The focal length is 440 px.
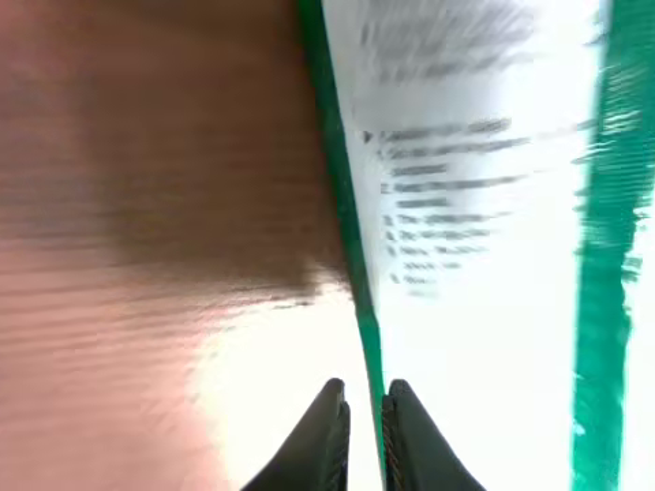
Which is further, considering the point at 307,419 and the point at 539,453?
the point at 539,453

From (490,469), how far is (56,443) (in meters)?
0.12

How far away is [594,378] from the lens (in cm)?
11.3

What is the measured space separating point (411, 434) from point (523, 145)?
6.2cm

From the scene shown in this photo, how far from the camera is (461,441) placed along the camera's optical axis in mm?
119

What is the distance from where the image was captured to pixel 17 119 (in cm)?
8.7

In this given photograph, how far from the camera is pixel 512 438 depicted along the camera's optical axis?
0.395 ft

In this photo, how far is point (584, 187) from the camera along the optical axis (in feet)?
0.31

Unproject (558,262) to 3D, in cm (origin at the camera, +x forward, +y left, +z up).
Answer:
(10.0, -5.5, -0.4)

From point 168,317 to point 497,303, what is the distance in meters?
0.08

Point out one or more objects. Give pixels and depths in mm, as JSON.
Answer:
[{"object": "package", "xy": [496, 273], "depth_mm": 101}]

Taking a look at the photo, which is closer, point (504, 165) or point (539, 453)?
point (504, 165)

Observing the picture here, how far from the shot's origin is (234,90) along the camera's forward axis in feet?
0.30

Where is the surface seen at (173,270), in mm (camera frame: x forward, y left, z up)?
(102, 34, -6)

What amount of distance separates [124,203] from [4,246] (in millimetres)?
25

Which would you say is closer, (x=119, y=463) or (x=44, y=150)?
(x=44, y=150)

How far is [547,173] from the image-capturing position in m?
0.09

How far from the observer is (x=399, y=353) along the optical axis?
0.362 feet
